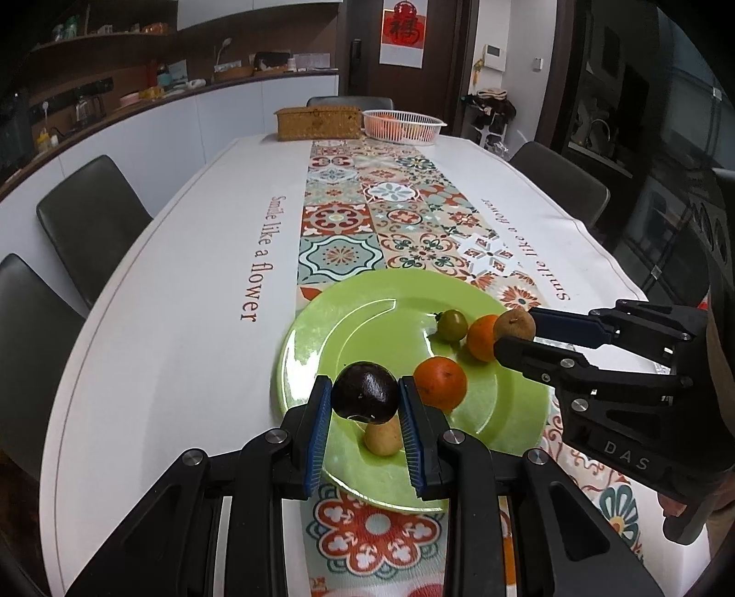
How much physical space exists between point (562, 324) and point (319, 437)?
0.143 m

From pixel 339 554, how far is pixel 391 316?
0.201 meters

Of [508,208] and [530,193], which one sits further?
[530,193]

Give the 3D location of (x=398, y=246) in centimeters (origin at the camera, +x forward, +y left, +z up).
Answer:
(34.6, -4.2, 8.2)

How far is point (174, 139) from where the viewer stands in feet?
3.321

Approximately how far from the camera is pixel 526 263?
0.348 meters

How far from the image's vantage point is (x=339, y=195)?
44.1 cm

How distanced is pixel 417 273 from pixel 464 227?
17.7 cm

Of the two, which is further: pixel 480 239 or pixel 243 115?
pixel 243 115

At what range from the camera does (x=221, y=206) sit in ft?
1.371

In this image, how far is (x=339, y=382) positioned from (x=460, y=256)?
0.284 m

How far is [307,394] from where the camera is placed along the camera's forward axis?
19.2 centimetres

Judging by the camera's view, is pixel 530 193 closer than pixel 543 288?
No

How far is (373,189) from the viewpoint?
468mm

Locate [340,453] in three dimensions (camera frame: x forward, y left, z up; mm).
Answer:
(165, 15, -91)

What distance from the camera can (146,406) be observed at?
0.183 meters

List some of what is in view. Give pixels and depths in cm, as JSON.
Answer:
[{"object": "lime-green plate", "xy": [322, 330], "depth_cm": 23.1}, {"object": "woven box", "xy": [319, 121], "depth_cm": 68.8}, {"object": "small green tomato", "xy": [452, 324], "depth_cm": 23.0}, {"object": "small tan fruit", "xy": [384, 439], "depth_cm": 16.3}, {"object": "white basket", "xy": [402, 126], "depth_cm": 67.0}, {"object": "orange", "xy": [441, 383], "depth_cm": 18.0}]

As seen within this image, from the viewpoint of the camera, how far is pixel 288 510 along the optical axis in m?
0.148
